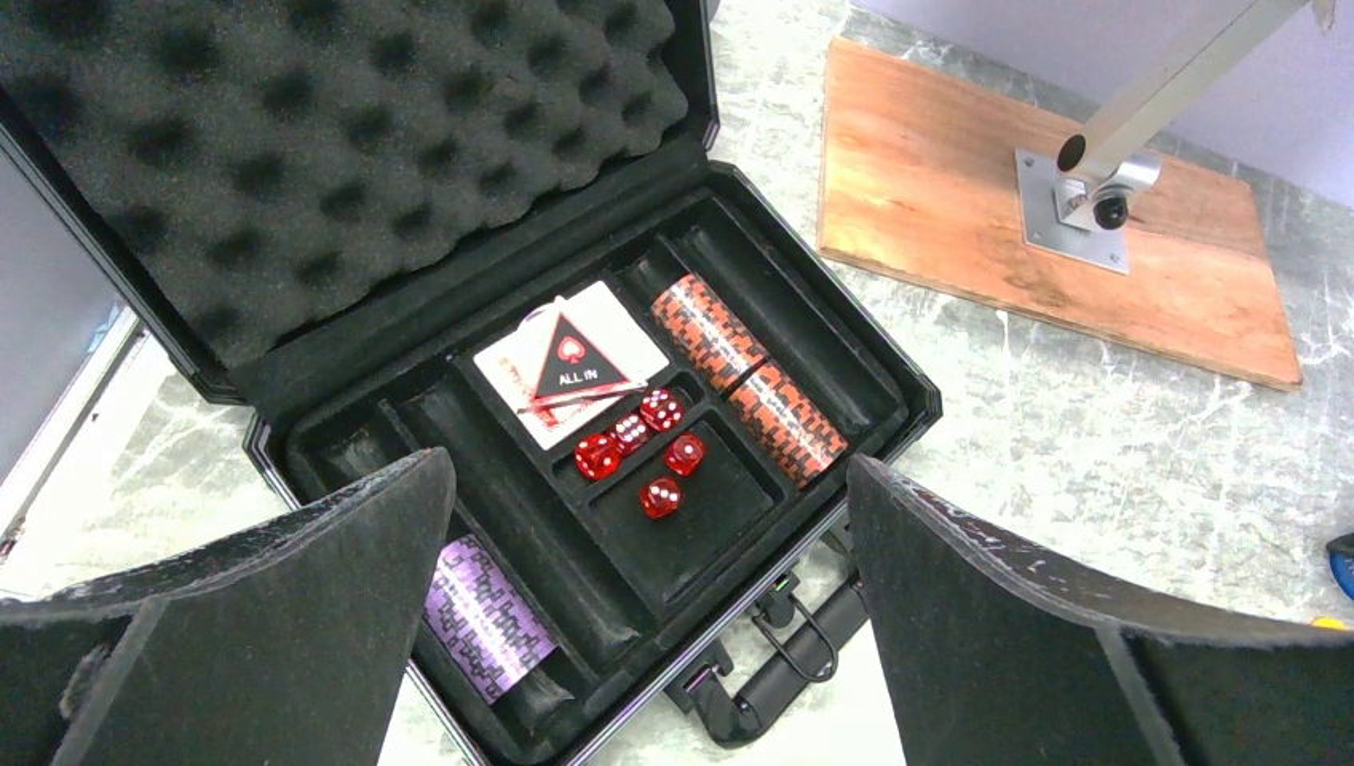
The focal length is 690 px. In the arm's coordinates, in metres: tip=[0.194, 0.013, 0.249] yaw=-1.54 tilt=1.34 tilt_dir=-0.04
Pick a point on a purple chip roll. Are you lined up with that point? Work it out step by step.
Purple chip roll: pixel (476, 613)
Going straight down, the gripper lands at: (543, 601)
Gap right in the picture ≈ -0.031 m
Gap up in the picture ≈ -0.009 m
Picture right, in the arm's axes = (cos(yaw), sin(yaw)) = (cos(-1.54), sin(-1.54)) = (0.031, -1.000)
Picture up, in the arm's axes = (-sin(yaw), cos(yaw)) = (1.000, 0.031)
Move = gap right · picture right + gap up · picture up = -0.031 · (0.031, -1.000) + (-0.009) · (1.000, 0.031) = (-0.010, 0.031) m
New position = tip + move = (0.194, 0.013) + (-0.010, 0.031) = (0.184, 0.044) m
Distance to move = √((-0.010)² + 0.031²) = 0.033 m
Lined up (within 0.02 m)? 0.033 ≥ 0.02, so no
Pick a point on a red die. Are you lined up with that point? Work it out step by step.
Red die: pixel (660, 495)
Going straight down, the gripper lands at: (543, 601)
Gap right in the picture ≈ 0.058 m
Gap up in the picture ≈ 0.058 m
Picture right, in the arm's axes = (cos(yaw), sin(yaw)) = (cos(-1.54), sin(-1.54)) = (0.031, -1.000)
Picture up, in the arm's axes = (-sin(yaw), cos(yaw)) = (1.000, 0.031)
Move = gap right · picture right + gap up · picture up = 0.058 · (0.031, -1.000) + 0.058 · (1.000, 0.031) = (0.060, -0.056) m
New position = tip + move = (0.194, 0.013) + (0.060, -0.056) = (0.254, -0.043) m
Distance to move = √(0.060² + (-0.056)²) = 0.082 m
Lined up (within 0.02 m)? 0.082 ≥ 0.02, so no
